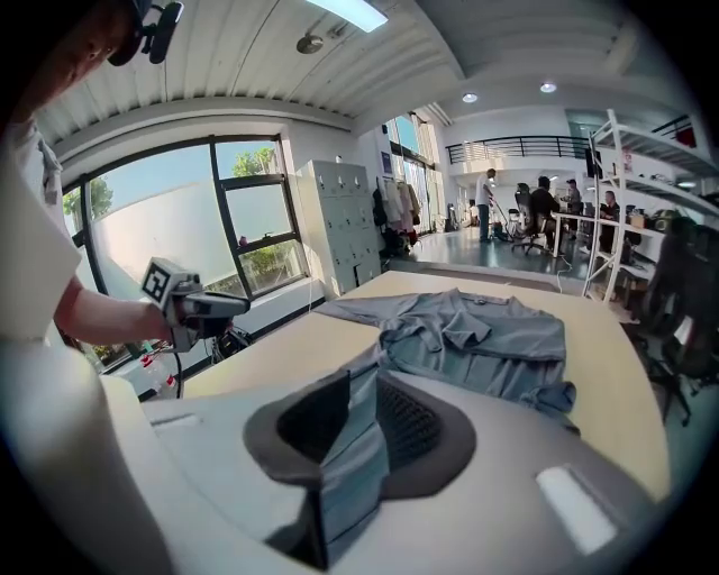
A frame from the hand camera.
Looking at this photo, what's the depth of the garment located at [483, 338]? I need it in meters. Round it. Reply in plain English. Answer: Measured from the camera, the garment located at [483, 338] is 0.33 m away.
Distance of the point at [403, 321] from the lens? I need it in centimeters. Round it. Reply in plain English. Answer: The distance between the lens and the point at [403, 321] is 45 cm.
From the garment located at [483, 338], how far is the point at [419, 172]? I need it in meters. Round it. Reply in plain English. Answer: Measured in 3D, the distance from the garment located at [483, 338] to the point at [419, 172] is 6.05 m.
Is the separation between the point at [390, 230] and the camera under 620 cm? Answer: yes
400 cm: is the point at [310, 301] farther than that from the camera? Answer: no
